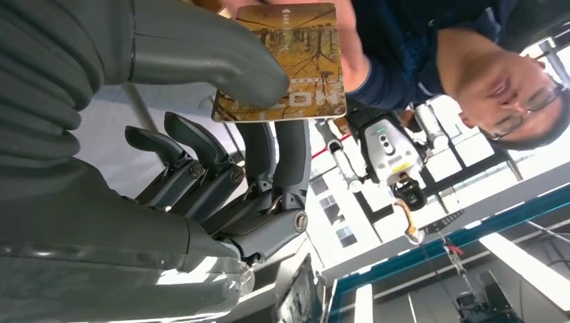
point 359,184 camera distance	178.2 cm
